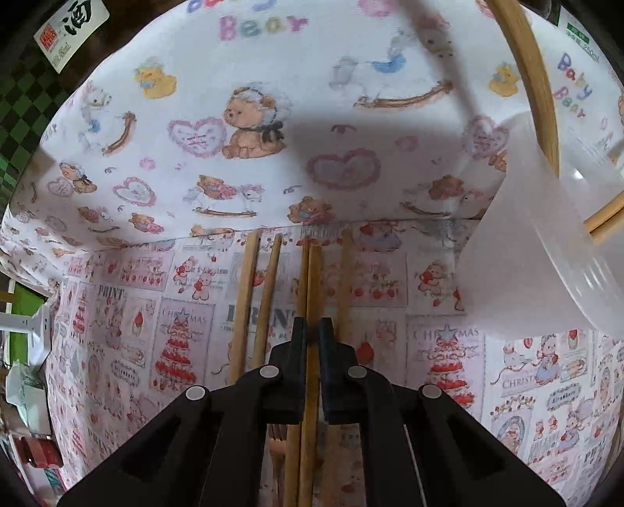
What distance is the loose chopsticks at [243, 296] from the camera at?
14.9 cm
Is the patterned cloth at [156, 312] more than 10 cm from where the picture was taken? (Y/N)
Y
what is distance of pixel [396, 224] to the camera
15.2 cm
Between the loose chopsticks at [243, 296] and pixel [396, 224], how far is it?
11.1 cm
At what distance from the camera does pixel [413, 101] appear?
7.1 cm
